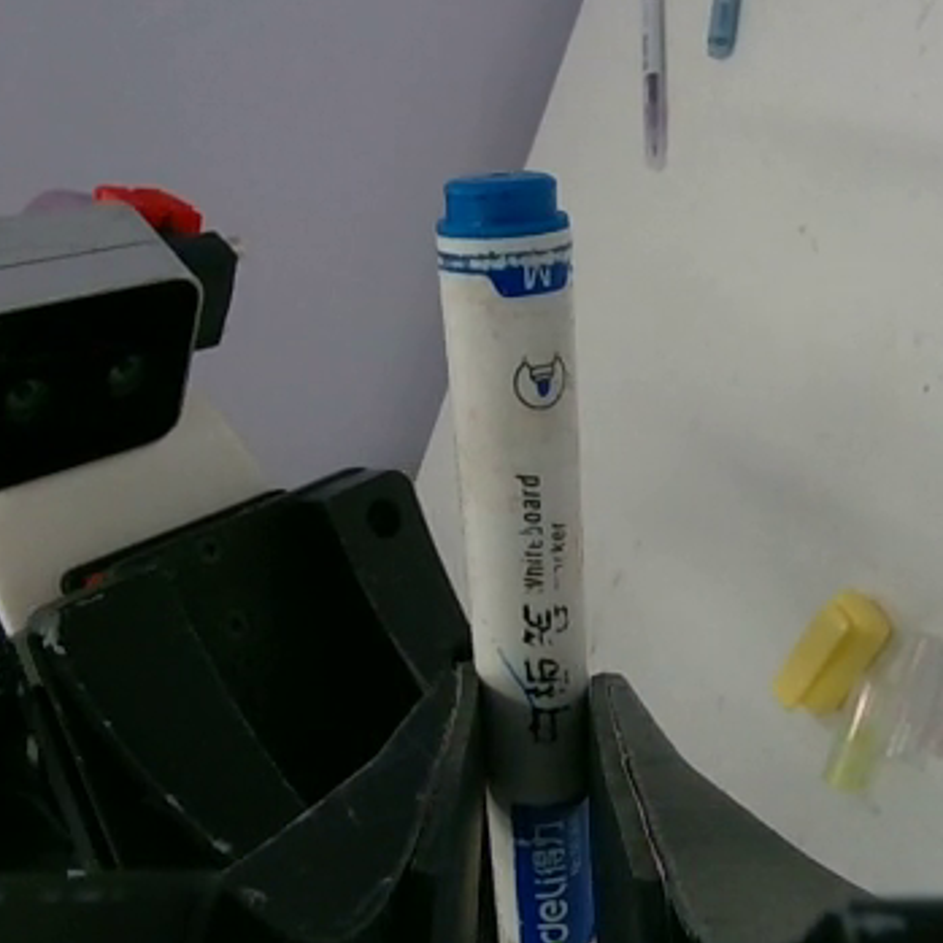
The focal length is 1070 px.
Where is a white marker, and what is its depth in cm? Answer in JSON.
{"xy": [520, 498], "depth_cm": 12.1}
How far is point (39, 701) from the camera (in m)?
0.179
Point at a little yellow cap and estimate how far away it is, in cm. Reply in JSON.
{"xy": [836, 647], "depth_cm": 34.2}
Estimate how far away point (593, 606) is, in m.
0.506
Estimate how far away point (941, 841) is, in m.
0.314
